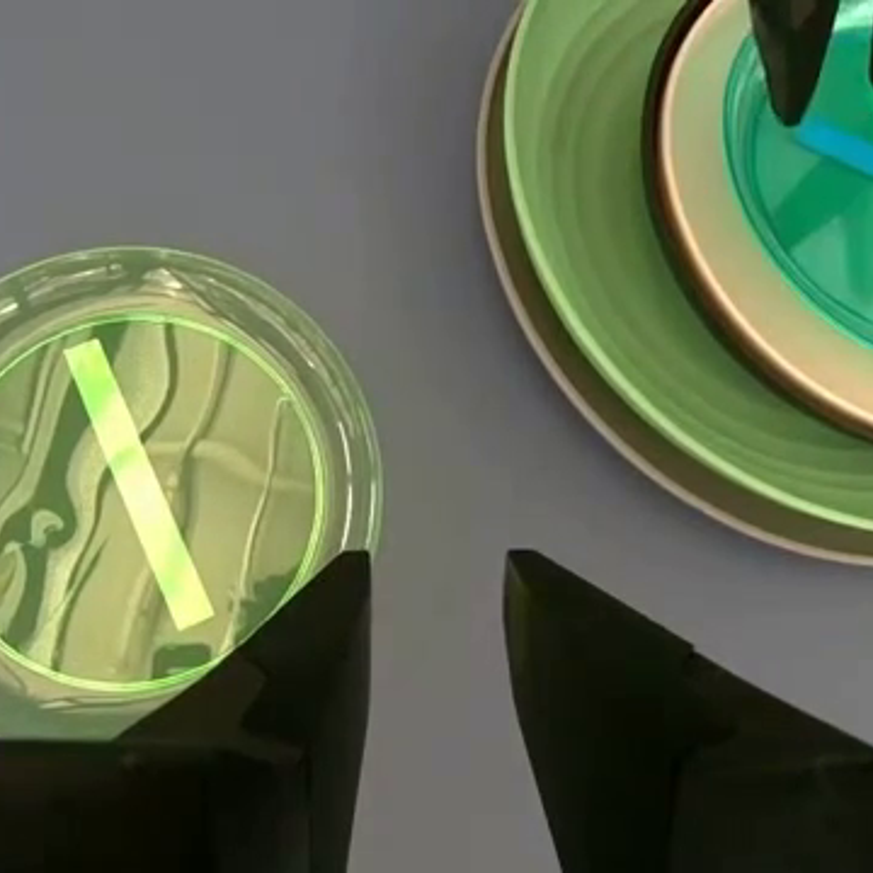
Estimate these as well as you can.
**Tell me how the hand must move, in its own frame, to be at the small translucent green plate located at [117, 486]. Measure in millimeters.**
left by 87 / down by 41 / forward by 130

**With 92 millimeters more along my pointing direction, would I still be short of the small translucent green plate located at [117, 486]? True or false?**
True.

